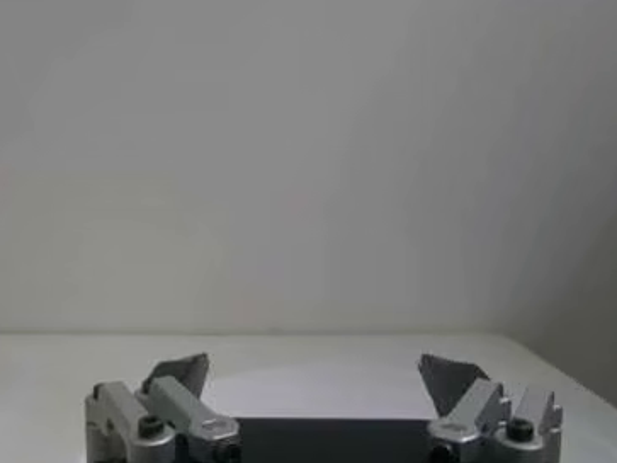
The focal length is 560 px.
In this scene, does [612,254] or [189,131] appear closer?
[189,131]

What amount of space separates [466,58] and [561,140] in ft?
0.50

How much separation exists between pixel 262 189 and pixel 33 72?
28.0 centimetres

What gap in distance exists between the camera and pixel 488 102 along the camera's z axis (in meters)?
0.65

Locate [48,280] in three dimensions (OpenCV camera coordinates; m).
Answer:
(-0.294, 0.055, 0.617)

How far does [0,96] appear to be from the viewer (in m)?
0.59

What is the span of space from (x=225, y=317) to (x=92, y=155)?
0.771 feet

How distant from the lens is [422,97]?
64.2cm

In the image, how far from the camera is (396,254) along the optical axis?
0.66m

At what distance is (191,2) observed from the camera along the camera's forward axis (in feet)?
1.98

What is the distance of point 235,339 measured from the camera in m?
0.63

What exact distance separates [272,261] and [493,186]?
275 millimetres

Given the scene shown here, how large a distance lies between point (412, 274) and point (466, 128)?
18.2 cm

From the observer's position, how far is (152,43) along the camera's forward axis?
602 mm

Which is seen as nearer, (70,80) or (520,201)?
(70,80)

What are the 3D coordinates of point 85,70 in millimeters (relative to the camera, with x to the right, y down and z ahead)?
(-244, -175, 599)

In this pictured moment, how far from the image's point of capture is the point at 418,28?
24.84 inches

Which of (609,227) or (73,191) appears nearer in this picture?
(73,191)

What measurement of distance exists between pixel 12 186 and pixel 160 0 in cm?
26.0

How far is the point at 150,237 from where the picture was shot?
24.60 inches

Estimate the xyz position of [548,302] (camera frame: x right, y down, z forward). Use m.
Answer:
(0.294, 0.087, 0.692)
